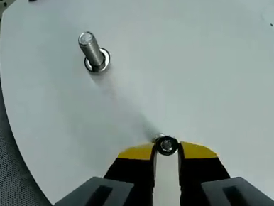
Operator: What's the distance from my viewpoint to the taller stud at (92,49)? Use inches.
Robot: Approx. 6.0 in.
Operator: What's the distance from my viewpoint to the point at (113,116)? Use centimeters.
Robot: Approx. 19.3 cm.
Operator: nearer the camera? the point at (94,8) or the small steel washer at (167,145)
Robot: The small steel washer at (167,145).
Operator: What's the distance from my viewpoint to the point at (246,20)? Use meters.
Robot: Approx. 0.224 m.
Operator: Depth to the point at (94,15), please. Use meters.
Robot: Approx. 0.225 m.
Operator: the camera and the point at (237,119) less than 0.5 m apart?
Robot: Yes.
